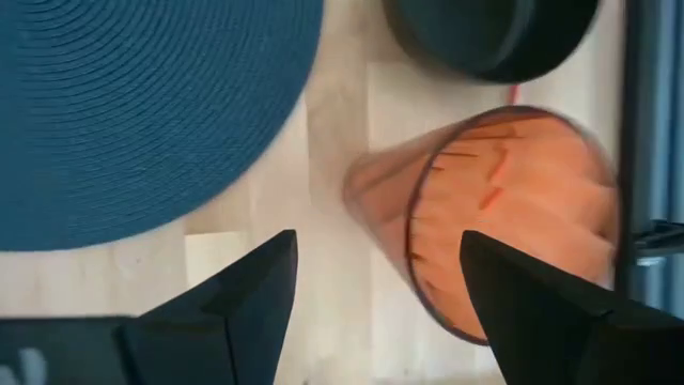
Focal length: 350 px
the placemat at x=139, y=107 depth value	0.236 meters
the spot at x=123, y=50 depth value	0.232 meters
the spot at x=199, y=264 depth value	0.251 meters
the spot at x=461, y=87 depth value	0.287 meters
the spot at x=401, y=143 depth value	0.278 meters
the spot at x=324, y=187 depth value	0.267 meters
